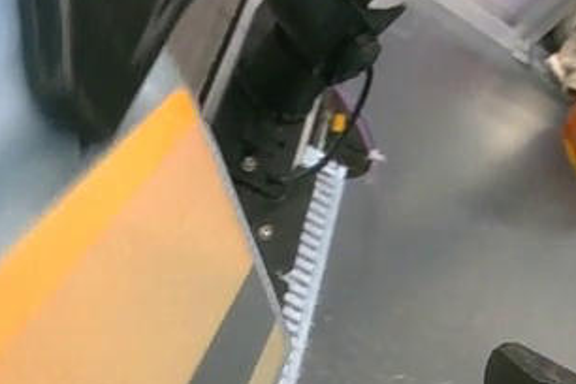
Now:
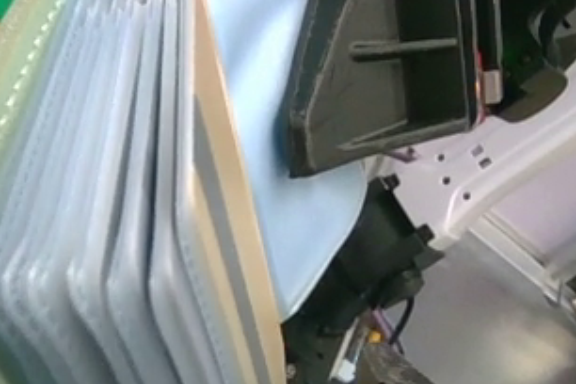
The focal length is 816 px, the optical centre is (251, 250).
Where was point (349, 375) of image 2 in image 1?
[313, 161]
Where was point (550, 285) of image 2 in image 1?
[520, 46]
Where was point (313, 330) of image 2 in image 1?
[270, 119]
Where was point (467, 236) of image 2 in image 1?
out of view
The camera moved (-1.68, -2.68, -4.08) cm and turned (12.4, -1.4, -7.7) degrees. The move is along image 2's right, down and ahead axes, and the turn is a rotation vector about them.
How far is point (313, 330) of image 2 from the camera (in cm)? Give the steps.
Match in image 1: (270, 119)
Lens distortion: small
With the camera's turn undone = (270, 119) rotated by (-12.4, 1.4, 7.7) degrees = (295, 301)
Shift in y = 301 - 330 = -29 px
Pixels from centre = 301 - 250 = 51 px
Depth = (focal length * move down - pixels from centre * move ahead) / shift = (816 * (-2.68) - 51 * (-4.08)) / (-29) = (-2186.88 - (-208.08)) / (-29) = -1978.8 / (-29) = 68.2 cm
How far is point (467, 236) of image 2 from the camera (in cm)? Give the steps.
Match in image 1: out of view, so can't triangulate
Depth by eye ~ 90.8 cm
